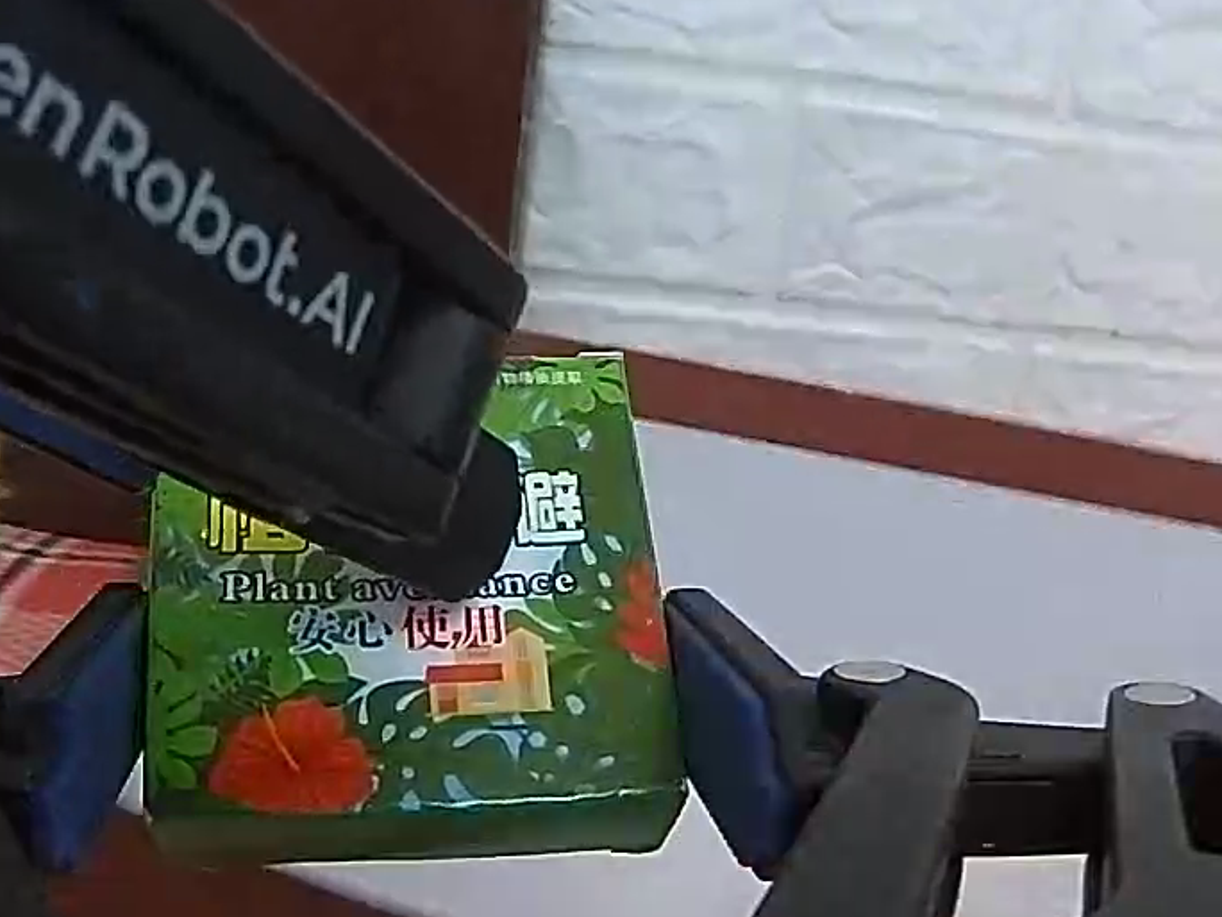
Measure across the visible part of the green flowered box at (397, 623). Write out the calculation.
Actual size ≈ 5.1 cm
Edge pixels: (147, 648), (662, 598)
Size in the image = sqrt((662 - 147)^2 + (648 - 598)^2) = 517 px
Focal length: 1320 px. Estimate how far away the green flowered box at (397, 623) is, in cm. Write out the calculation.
Distance = focal length * actual size / size in the image = 1320 * 5.1 / 517 = 13.0 cm
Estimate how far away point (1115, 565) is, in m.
0.288
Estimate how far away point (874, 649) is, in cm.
31.6
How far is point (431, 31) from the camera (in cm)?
40.1
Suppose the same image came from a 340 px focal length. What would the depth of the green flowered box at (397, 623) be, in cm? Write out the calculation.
Distance = focal length * actual size / size in the image = 340 * 5.1 / 517 = 3.4 cm
